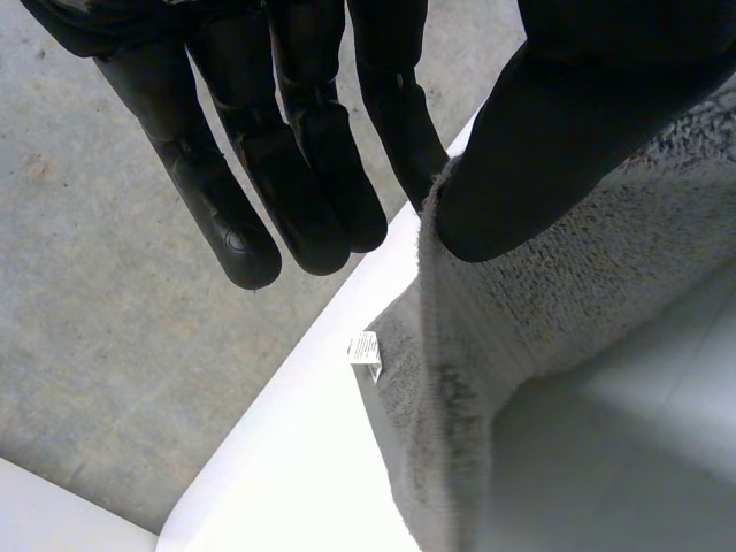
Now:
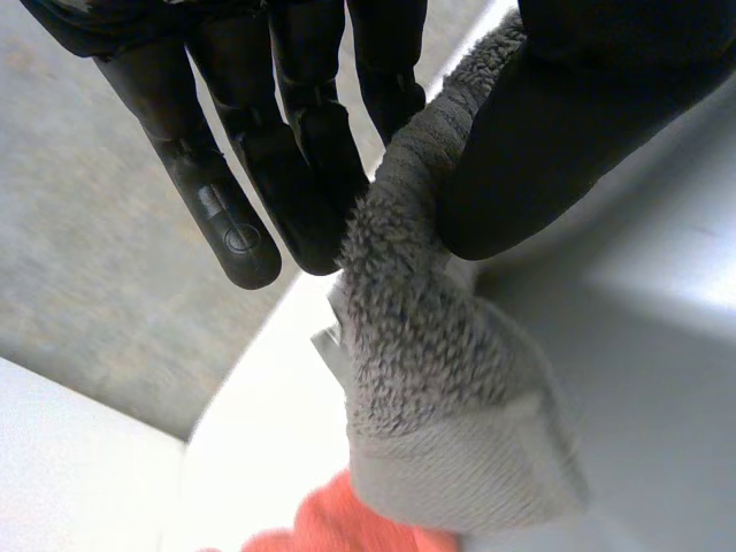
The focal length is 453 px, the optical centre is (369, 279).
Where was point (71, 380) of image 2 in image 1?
[47, 469]
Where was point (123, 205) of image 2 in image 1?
[117, 300]
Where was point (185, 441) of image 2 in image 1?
[157, 534]
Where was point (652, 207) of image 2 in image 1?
[563, 388]
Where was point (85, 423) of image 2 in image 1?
[56, 518]
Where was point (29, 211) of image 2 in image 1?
[27, 304]
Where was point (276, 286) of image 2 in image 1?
[257, 378]
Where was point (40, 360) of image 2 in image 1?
[18, 449]
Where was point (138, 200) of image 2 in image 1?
[132, 296]
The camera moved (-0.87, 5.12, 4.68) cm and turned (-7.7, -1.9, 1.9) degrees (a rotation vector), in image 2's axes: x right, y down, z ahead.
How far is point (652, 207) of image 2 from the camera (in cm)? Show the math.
In image 1: (563, 388)
Lens distortion: small
With the camera's turn undone = (563, 388) rotated by (7.7, 1.9, -1.9) degrees = (579, 320)
Shift in y = 320 - 207 = 113 px
Pixels from centre = 320 - 279 = 41 px
Depth = (focal length * move down - pixels from centre * move ahead) / shift = (453 * 5.12 - 41 * 4.68) / 113 = (2319.36 - 191.88) / 113 = 2127.48 / 113 = 18.8 cm
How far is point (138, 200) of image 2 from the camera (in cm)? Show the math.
In image 1: (132, 296)
Lens distortion: small
With the camera's turn undone = (132, 296) rotated by (7.7, 1.9, -1.9) degrees = (150, 243)
Shift in y = 243 - 200 = 43 px
Pixels from centre = 243 - 279 = -36 px
Depth = (focal length * move down - pixels from centre * move ahead) / shift = (453 * 5.12 - (-36) * 4.68) / 43 = (2319.36 - (-168.48)) / 43 = 2487.84 / 43 = 57.9 cm
